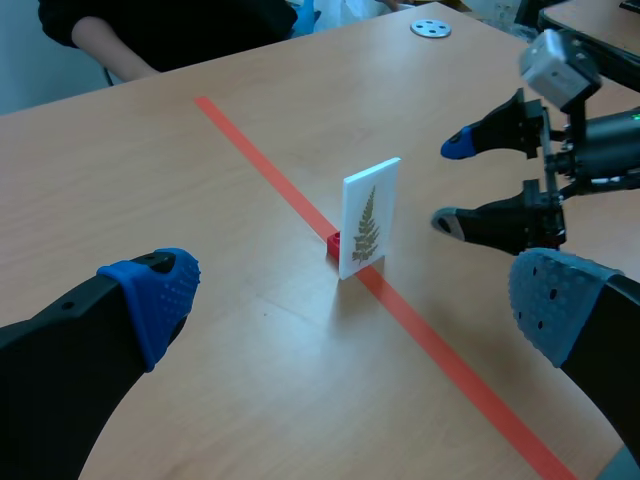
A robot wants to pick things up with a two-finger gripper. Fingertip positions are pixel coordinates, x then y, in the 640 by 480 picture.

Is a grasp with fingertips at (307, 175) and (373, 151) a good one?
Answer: No

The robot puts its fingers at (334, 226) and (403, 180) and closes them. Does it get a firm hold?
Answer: Yes

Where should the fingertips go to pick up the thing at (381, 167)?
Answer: [[324, 223], [411, 182]]

